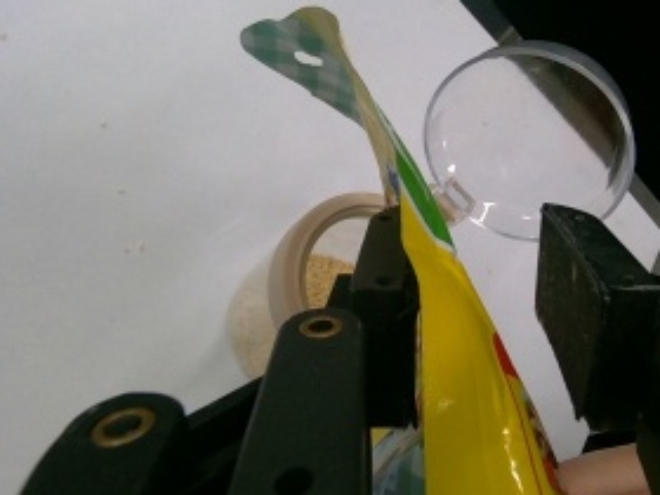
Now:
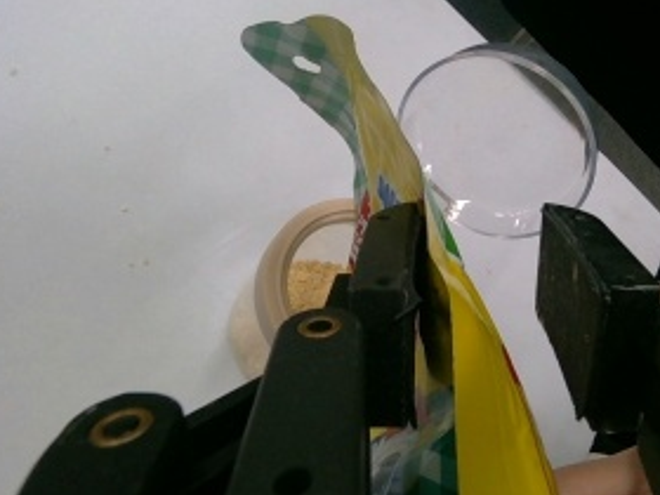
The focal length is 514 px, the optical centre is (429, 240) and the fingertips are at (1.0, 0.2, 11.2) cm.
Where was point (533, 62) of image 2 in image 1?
[572, 60]
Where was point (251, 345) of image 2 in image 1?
[253, 339]
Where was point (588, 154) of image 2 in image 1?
[619, 160]
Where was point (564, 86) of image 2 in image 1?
[608, 87]
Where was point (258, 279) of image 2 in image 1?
[272, 270]
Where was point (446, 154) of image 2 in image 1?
[472, 153]
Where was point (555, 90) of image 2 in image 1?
[595, 92]
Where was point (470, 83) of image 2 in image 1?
[499, 82]
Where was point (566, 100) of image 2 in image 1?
[609, 103]
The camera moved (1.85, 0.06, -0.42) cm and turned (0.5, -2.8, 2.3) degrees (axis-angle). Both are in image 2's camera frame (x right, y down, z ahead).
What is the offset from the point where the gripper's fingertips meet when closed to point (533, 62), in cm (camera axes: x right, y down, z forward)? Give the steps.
In image 1: (572, 60)
Lens distortion: small
With the camera's turn undone = (572, 60) rotated by (-0.5, 2.8, -2.3) degrees = (592, 56)
Disparity in x = 592 - 533 = 59 px
Pixels from centre = 592 - 429 = 163 px
Depth = (focal length * move right - pixels from centre * move ahead) / disparity = (514 * 1.85 - 163 * (-0.42)) / 59 = (950.9 - (-68.46)) / 59 = 1019.36 / 59 = 17.3 cm
Right of the camera = (x - centre x) * depth / focal length = (533 - 429) * 17.3 / 514 = 3.5 cm
Down from the camera = (y - centre y) * depth / focal length = (62 - 240) * 17.3 / 514 = -6.0 cm
Offset = (right, down, depth) - fingertips = (3.5, -6.0, 17.3) - (1.0, 0.2, 11.2) = (2.5, -6.2, 6.1) cm
Between the fingers? no
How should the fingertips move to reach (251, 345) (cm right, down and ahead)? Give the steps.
In image 1: (253, 339)
Lens distortion: small
With the camera's turn undone = (253, 339) rotated by (-0.5, 2.8, -2.3) degrees = (284, 349)
Disparity in x = 284 - 251 = 33 px
Pixels from centre = 284 - 429 = -145 px
Depth = (focal length * move right - pixels from centre * move ahead) / disparity = (514 * 1.85 - (-145) * (-0.42)) / 33 = (950.9 - 60.9) / 33 = 890 / 33 = 27.0 cm
Right of the camera = (x - centre x) * depth / focal length = (251 - 429) * 27.0 / 514 = -9.4 cm
Down from the camera = (y - centre y) * depth / focal length = (345 - 240) * 27.0 / 514 = 5.5 cm
Offset = (right, down, depth) - fingertips = (-9.4, 5.5, 27.0) - (1.0, 0.2, 11.2) = (-10.4, 5.3, 15.8) cm
Between the fingers? no
